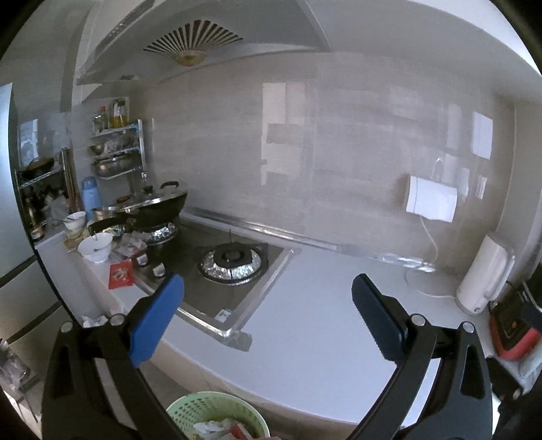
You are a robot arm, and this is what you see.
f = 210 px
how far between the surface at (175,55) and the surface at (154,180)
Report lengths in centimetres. About 78.4 centimetres
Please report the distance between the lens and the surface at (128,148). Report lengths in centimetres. About 90.2 centimetres
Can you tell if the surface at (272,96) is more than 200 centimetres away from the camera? No
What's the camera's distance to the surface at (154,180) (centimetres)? About 109.4 centimetres
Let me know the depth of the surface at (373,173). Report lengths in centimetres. About 60.1 centimetres
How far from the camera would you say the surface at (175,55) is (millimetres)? About 475 millimetres
